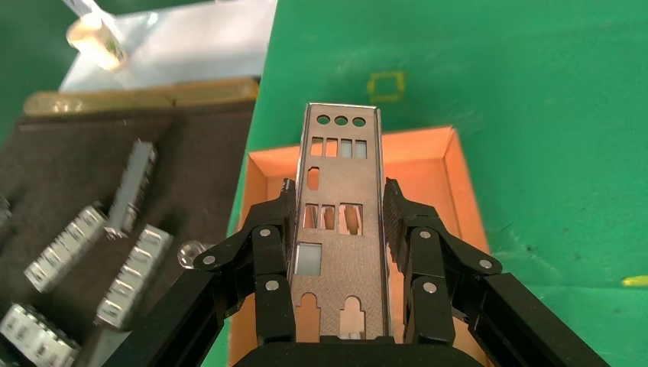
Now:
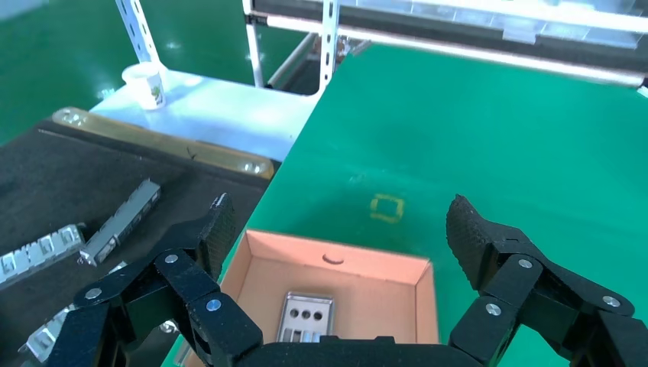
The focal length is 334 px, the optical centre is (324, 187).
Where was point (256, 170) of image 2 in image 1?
[241, 94]
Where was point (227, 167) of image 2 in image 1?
[211, 102]
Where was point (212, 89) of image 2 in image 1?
[170, 22]
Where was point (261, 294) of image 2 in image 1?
hidden
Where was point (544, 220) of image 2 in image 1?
[571, 40]
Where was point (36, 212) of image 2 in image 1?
[54, 206]
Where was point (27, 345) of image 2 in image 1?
[98, 316]
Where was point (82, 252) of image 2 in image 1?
[106, 228]
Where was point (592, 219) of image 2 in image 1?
[633, 17]
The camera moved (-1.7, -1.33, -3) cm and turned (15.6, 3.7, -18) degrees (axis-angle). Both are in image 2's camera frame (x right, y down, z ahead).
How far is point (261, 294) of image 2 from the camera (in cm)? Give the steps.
Same point in image 1: hidden, so can't triangulate
Depth: about 33.4 cm
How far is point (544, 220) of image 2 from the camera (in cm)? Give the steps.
Same point in image 1: (571, 40)
Lens distortion: small
Without the rotation = (571, 40) rotated by (-15.6, -3.7, 18) degrees = (545, 212)
Shift in y = 212 - 220 = -8 px, too small to triangulate
Depth: about 41.1 cm
